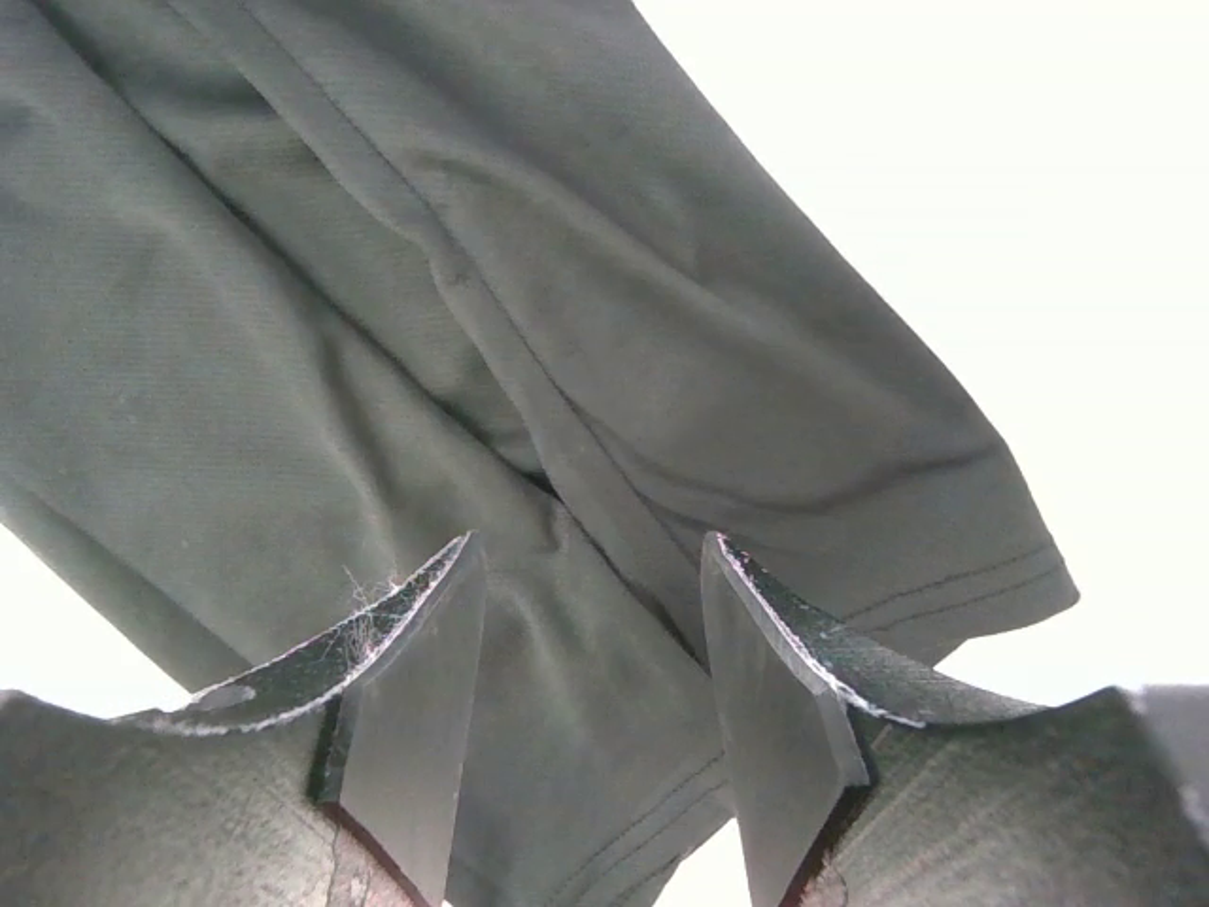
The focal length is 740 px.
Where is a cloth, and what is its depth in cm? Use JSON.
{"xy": [374, 278], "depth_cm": 19.0}
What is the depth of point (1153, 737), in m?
0.033
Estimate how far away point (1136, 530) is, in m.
0.202
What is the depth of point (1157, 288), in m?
0.185
